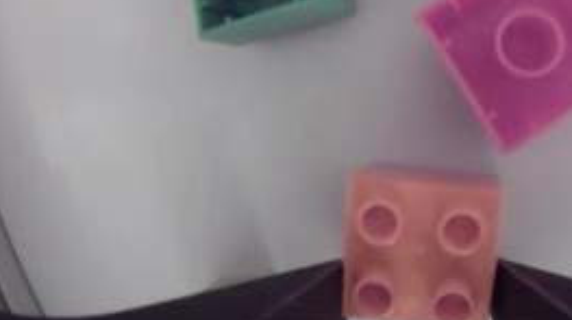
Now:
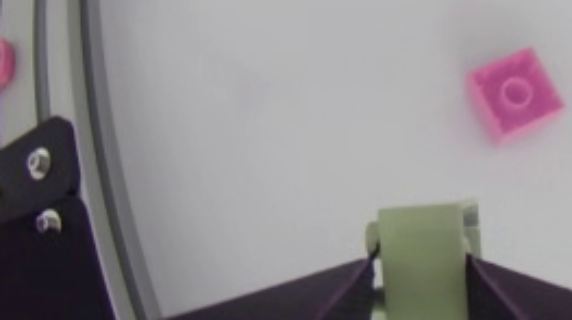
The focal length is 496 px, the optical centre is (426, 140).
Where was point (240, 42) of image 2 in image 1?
[74, 5]
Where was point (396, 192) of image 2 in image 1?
[331, 237]
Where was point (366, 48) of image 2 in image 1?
out of view
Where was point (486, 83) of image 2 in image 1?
[467, 25]
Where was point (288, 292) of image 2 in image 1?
on the gripper
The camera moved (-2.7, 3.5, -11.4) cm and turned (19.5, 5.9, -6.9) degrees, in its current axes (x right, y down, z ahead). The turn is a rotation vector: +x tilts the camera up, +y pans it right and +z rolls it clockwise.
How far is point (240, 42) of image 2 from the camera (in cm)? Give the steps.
Match in image 1: (74, 5)
Lens distortion: too large to triangulate
Depth by eye: about 23.6 cm
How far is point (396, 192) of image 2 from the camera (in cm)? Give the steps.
Match in image 1: (331, 237)
Lens distortion: small
Without the rotation = (331, 237) rotated by (-19.5, -5.9, 6.9) degrees = (235, 420)
Shift in y = 420 - 192 = 228 px
Pixels from centre = 420 - 140 = 280 px
Depth = (focal length * move down - pixels from centre * move ahead) / shift = (496 * 3.5 - 280 * (-11.4)) / 228 = (1736 - (-3192)) / 228 = 4928 / 228 = 21.6 cm
